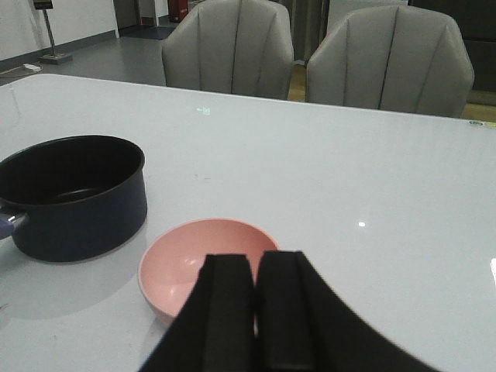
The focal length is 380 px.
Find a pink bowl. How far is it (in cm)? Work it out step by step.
Position in the image: (173, 260)
Edge pixels: (142, 291), (259, 230)
Size in the image = sqrt((259 - 142)^2 + (291 - 230)^2) = 132 px
Real size: about 13.3 cm
Depth = focal length * real size / size in the image = 380 * 13.3 / 132 = 38.3 cm
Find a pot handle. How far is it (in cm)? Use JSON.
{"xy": [12, 218], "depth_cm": 37.8}
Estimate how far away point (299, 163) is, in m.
0.640
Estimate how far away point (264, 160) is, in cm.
65.0
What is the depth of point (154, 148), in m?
0.688
